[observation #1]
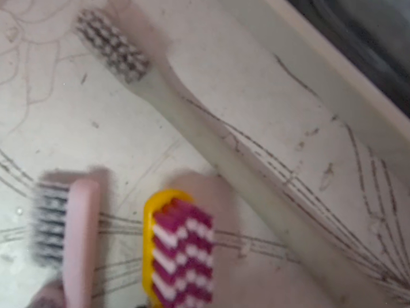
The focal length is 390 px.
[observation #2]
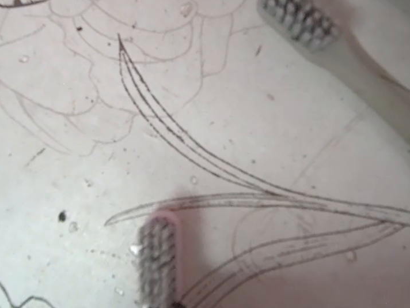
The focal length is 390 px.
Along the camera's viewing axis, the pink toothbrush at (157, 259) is 10.5cm out.
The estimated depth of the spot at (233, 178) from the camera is 10.4cm.
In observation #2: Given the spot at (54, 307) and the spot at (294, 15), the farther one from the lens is the spot at (54, 307).
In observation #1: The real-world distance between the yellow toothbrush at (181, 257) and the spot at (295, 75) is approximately 5.1cm.
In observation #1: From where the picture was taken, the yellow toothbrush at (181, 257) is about 8.5cm away.
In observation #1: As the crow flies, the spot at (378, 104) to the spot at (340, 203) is 2.9cm.
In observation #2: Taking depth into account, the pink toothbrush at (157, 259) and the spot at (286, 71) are 5.7cm apart.
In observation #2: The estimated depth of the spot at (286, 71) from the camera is 10.0cm.
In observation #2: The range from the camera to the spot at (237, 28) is 10.1cm.
